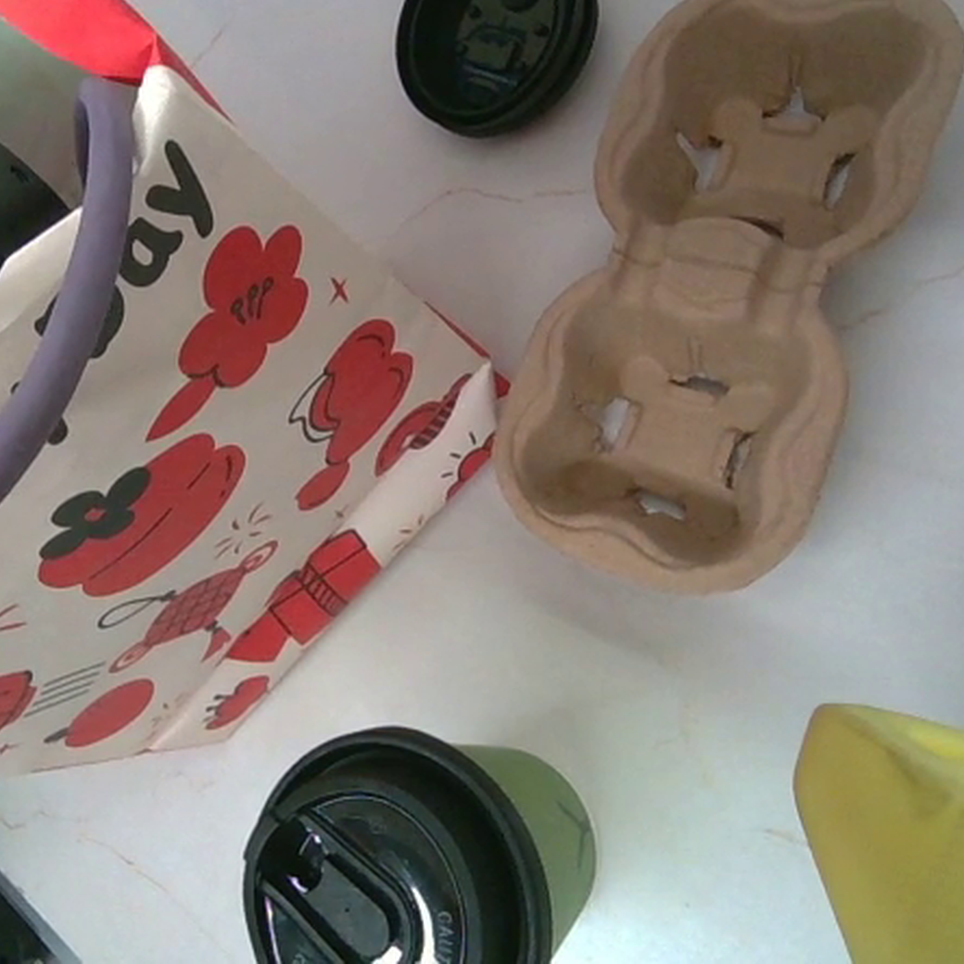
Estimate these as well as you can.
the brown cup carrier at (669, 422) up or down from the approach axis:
down
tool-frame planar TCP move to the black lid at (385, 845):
0.3 centimeters to the right and 11.8 centimeters down
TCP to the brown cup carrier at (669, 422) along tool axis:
22.0 centimeters
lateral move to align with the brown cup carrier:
11.0 centimeters to the right
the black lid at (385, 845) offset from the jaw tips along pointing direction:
8.0 centimeters
